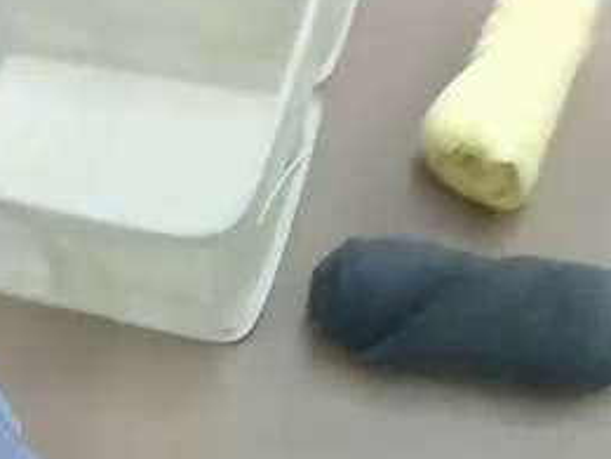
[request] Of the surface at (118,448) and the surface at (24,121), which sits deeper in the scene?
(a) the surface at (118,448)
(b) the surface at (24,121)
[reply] (b)
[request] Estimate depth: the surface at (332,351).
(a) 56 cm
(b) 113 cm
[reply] (a)
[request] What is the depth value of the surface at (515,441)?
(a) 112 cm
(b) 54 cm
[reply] (b)
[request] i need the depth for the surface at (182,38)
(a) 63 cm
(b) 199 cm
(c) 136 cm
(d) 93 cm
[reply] (a)
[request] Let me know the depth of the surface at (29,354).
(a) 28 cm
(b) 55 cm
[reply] (b)
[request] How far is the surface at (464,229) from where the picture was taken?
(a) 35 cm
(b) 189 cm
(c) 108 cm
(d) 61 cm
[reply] (d)
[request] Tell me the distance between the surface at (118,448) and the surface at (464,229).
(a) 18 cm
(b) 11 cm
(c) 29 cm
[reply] (c)
